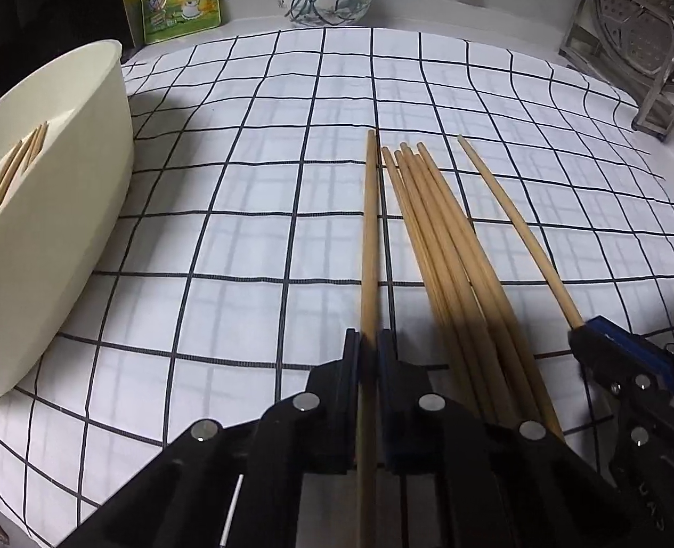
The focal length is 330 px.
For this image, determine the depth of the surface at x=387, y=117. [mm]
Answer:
Maybe 210 millimeters.
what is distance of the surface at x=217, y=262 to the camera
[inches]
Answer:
5.9 inches.
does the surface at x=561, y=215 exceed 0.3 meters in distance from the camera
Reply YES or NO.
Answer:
NO.
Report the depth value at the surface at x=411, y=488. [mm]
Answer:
It's roughly 101 millimeters from the lens.
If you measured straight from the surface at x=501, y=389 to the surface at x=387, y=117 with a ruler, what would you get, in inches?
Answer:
approx 7.4 inches
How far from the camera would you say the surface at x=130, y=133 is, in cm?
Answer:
Roughly 16.5 centimeters.
